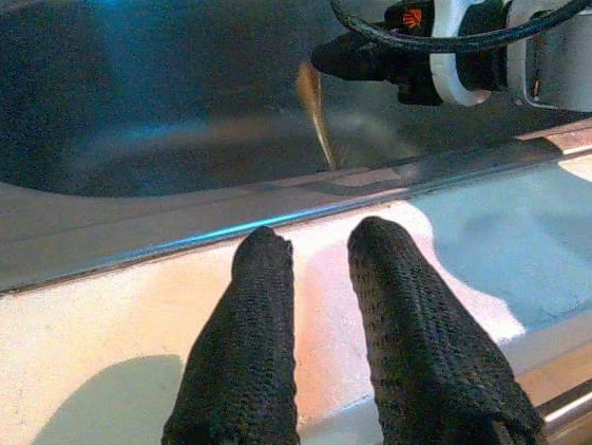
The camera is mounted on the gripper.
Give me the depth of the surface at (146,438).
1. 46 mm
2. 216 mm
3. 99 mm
3
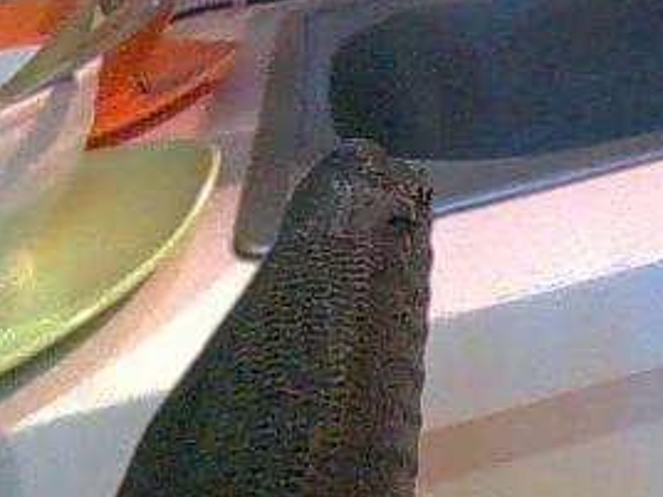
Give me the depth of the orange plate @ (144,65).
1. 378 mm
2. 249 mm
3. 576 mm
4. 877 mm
3
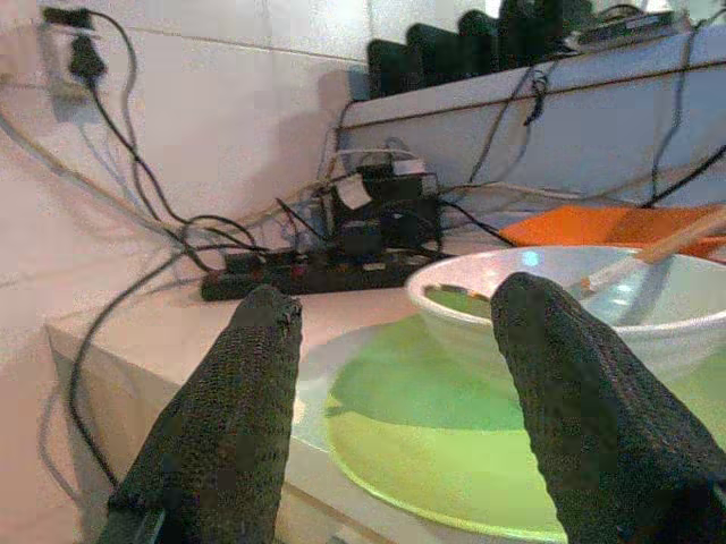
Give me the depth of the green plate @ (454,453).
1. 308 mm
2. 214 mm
2
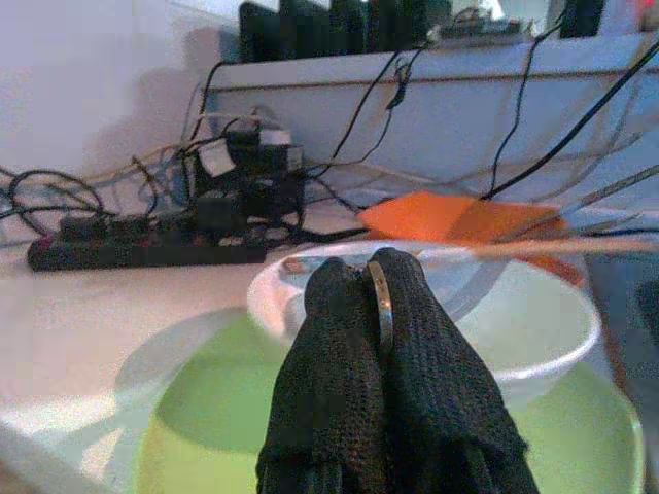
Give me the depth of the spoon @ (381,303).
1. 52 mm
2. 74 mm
2
